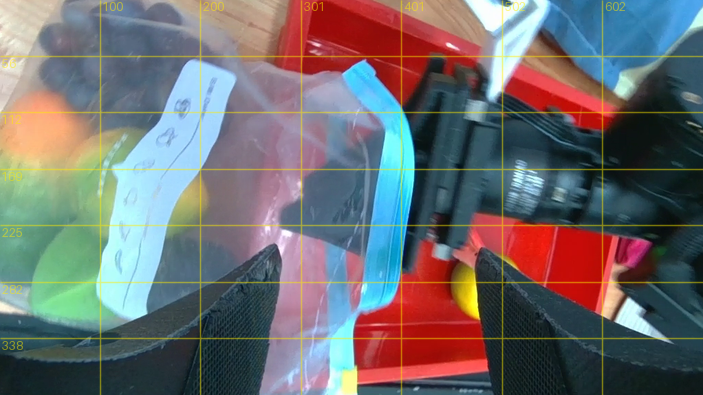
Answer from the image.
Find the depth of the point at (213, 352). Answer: Approximately 3.6 in.
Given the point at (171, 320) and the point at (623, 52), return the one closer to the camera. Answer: The point at (171, 320).
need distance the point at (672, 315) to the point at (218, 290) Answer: Approximately 8.3 in.
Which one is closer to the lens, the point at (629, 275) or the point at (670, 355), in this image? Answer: The point at (670, 355).
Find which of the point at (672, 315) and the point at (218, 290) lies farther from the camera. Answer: The point at (672, 315).
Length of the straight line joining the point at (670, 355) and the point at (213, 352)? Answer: Approximately 3.2 in.
